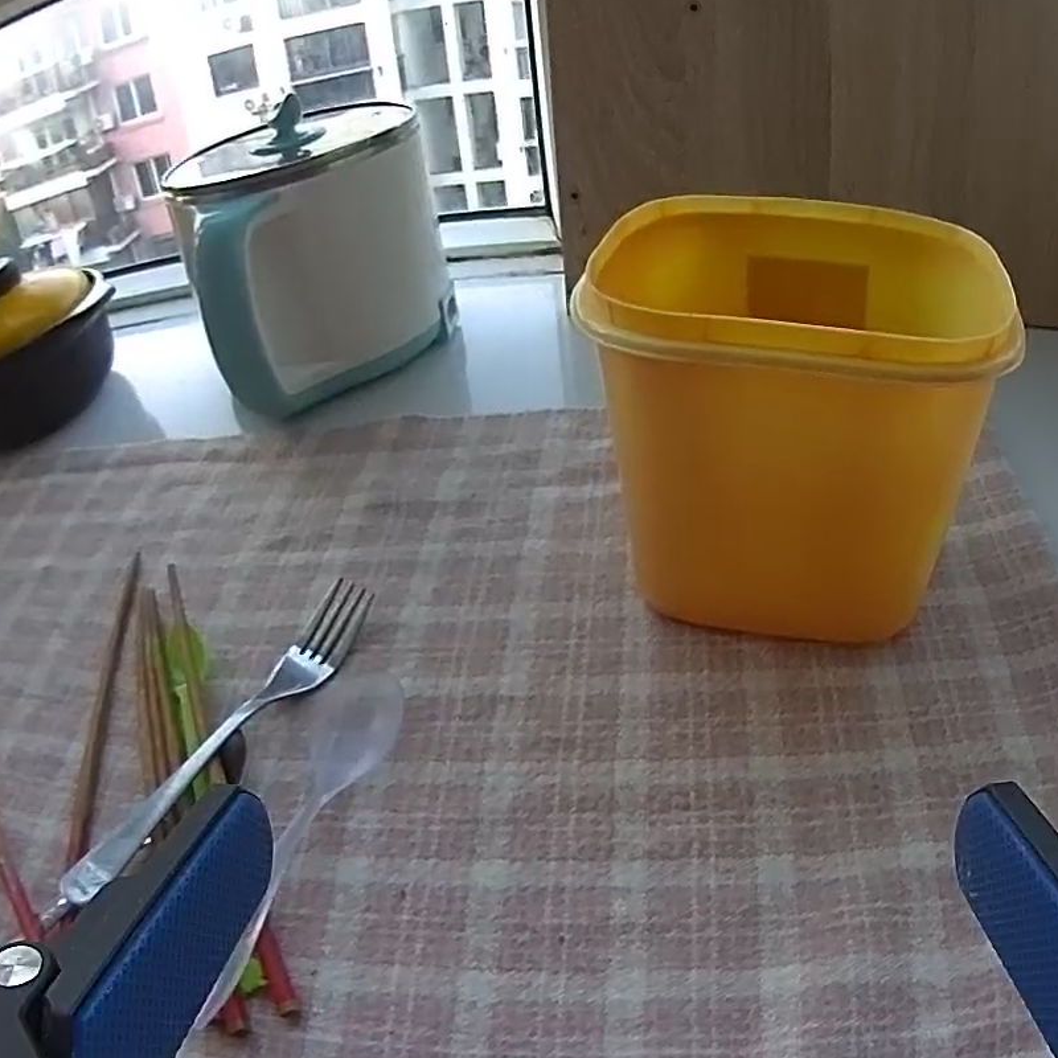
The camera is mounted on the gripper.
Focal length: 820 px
[request] Sweeping your eyes across from the right edge, would the yellow lid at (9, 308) be seen before or after the midpoint?
[reply] after
[request] Which edge of the photo, left or right, is the yellow plastic container at (803, 363) farther from?
[reply] left
[request] Pushing the yellow lid from its right side in the image, would it travel toward the edge or the middle of the photo?
[reply] the edge
